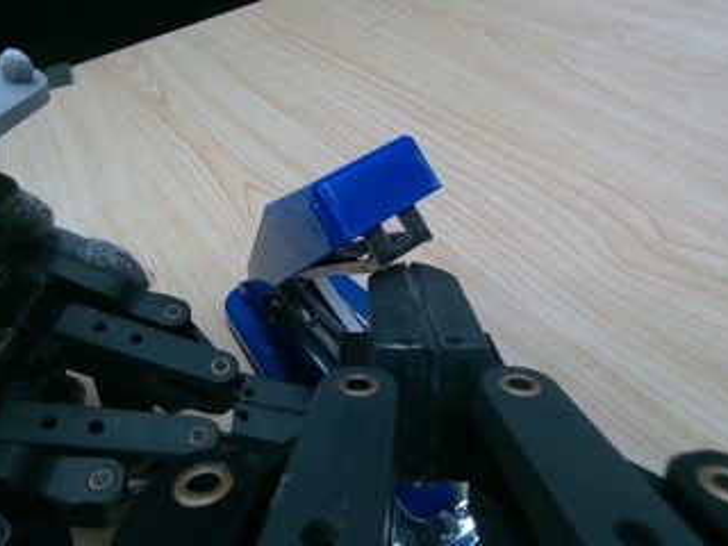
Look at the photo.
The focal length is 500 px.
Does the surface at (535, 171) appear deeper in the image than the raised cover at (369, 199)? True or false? True.
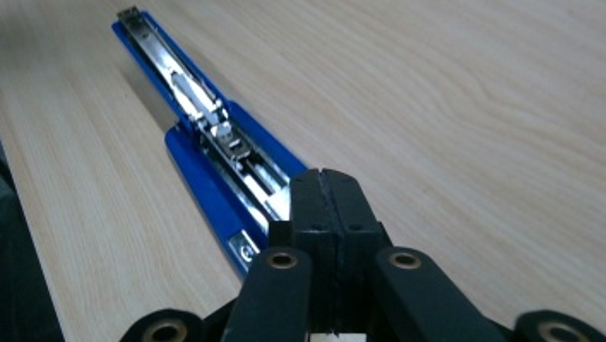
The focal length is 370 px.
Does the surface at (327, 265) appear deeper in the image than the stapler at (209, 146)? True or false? False.
